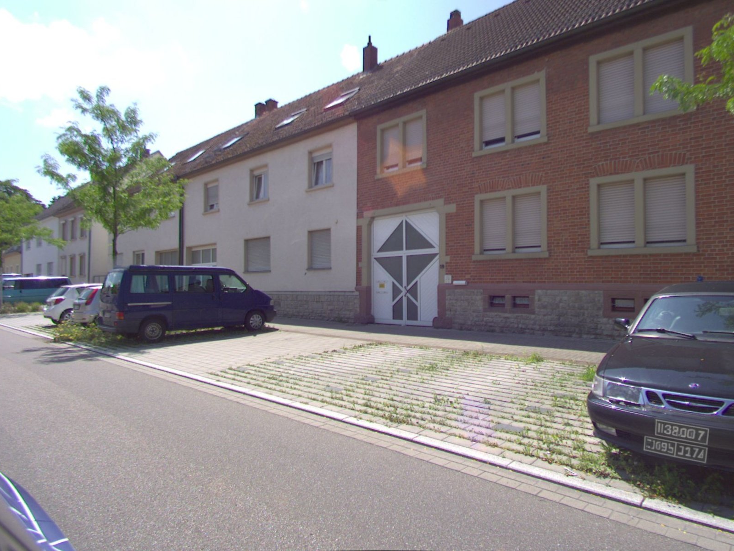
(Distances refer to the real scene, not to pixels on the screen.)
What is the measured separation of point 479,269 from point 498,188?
2221 millimetres

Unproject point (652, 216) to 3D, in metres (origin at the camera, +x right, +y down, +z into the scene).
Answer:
(6.41, -1.29, 10.03)

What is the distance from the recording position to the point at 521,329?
11.9 meters

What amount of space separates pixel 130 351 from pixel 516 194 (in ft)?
33.4

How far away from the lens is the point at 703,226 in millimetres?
9240

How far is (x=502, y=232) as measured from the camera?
12.5 m

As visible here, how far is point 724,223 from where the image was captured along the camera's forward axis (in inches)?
354

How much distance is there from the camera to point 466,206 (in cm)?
1312

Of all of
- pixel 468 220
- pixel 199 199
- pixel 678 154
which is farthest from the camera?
pixel 199 199

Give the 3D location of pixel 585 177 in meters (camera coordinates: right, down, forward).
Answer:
(5.27, -2.31, 10.85)

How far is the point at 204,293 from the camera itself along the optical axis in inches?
504

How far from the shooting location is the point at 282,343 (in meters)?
11.0

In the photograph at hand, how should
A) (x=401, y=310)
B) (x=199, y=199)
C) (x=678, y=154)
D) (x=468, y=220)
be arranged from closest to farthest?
(x=678, y=154) → (x=468, y=220) → (x=401, y=310) → (x=199, y=199)

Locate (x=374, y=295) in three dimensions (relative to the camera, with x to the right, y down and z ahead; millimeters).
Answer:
(263, 686, 15872)

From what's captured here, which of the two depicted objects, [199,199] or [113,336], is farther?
[199,199]

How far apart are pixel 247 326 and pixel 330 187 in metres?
6.22

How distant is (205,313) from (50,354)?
141 inches

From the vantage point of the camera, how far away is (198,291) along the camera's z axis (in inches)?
542

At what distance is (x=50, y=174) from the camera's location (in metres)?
13.6

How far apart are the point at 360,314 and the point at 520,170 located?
707cm

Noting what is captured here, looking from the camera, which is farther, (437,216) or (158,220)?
(158,220)

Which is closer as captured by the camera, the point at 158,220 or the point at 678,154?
the point at 678,154

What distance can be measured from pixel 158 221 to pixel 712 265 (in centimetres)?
1527
